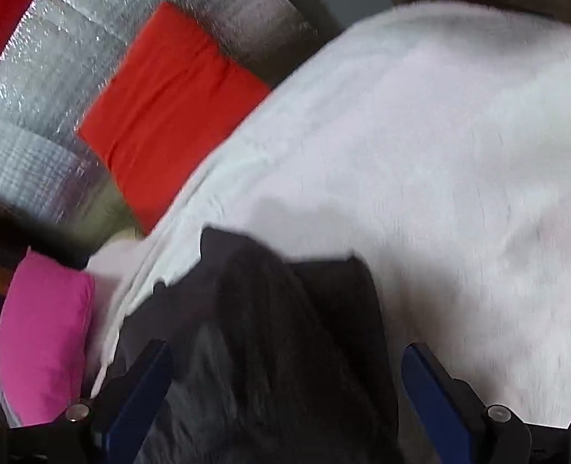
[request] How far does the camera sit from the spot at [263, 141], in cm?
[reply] 43.5 cm
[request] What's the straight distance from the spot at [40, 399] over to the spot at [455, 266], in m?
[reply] 0.638 m
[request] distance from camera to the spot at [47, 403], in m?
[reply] 0.422 m
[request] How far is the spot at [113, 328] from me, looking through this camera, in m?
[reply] 0.494 m
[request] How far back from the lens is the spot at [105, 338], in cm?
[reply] 49.9 cm
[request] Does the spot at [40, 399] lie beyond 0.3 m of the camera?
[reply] Yes
